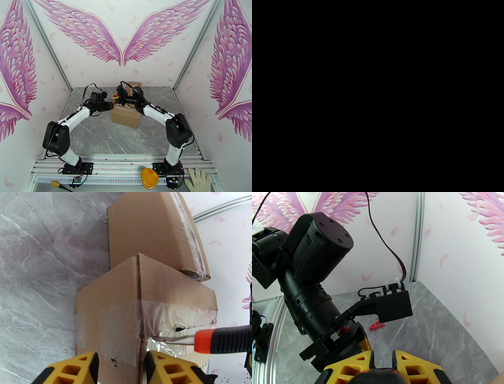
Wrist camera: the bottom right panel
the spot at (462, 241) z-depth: 0.394 m.
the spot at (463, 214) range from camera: 0.348 m.
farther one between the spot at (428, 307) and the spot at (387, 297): The spot at (428, 307).
